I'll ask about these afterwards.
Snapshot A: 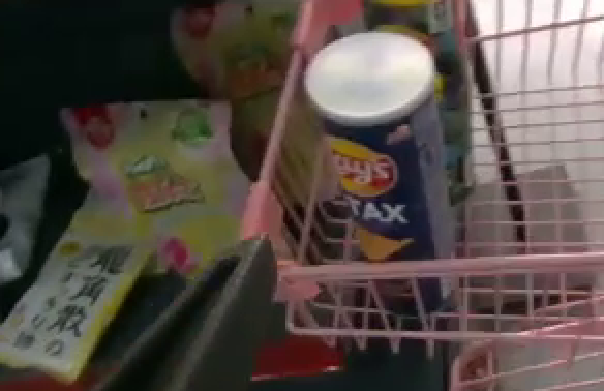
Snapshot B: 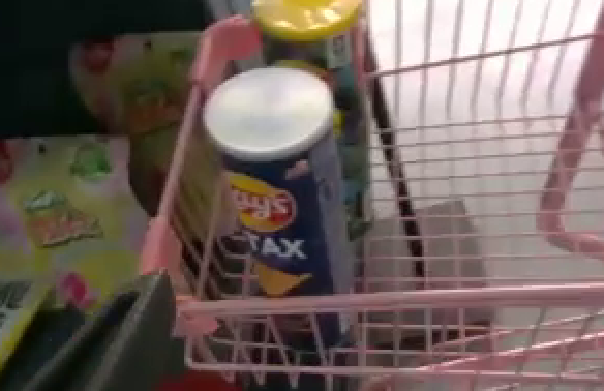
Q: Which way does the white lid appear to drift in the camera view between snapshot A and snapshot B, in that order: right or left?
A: left
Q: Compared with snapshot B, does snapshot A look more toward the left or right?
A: left
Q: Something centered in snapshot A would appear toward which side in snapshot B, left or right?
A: left
